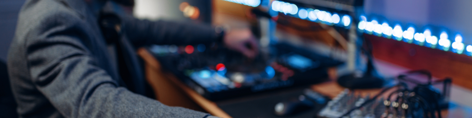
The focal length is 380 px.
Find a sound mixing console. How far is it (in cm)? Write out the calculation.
Pixel: (241, 69)
Edge pixels: (162, 65), (339, 63)
Size in pixels = √((339 − 162)² + (65 − 63)²) = 177 px
Actual size ≈ 65.0 cm
Distance from the camera = focal length × actual size ÷ size in pixels = 380 × 65.0 ÷ 177 = 139.5 cm
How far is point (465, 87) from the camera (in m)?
1.183
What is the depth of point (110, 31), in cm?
122.7
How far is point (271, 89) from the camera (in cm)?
127.8
